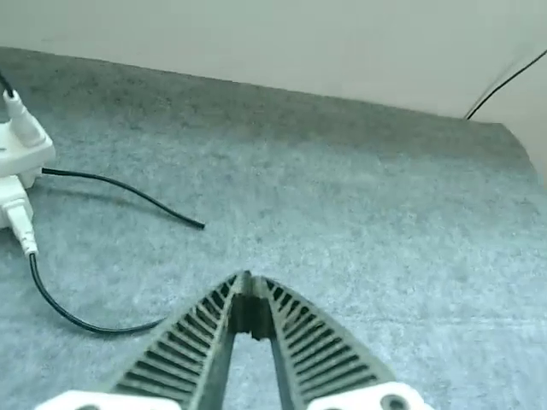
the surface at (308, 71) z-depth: 46 centimetres
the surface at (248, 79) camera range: 46 centimetres
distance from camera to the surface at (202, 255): 29 centimetres
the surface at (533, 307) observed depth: 35 centimetres
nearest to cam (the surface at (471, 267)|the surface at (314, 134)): the surface at (471, 267)
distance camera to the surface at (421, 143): 48 centimetres
